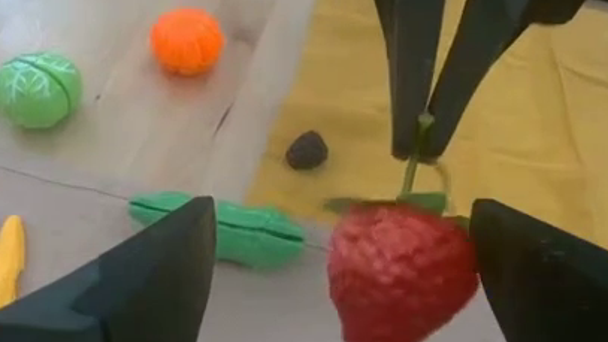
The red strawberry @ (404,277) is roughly 2.9 centimeters across.
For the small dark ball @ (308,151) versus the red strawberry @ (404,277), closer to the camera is the red strawberry.
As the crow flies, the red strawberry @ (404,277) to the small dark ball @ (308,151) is 22.5 centimeters.
